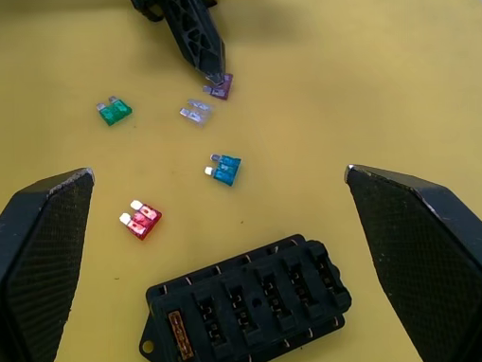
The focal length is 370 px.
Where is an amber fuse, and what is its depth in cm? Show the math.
Position in the image: (180, 335)
Endpoints: (172, 311), (188, 358)
Size in pixels = sqrt((188 - 172)**2 + (358 - 311)**2) = 50 px
True size ~ 2.1 cm
Distance = focal length * true size / size in pixels = 370 * 2.1 / 50 = 15.5 cm
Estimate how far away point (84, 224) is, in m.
0.10
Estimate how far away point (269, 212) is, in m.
0.23
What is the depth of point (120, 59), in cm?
26.7
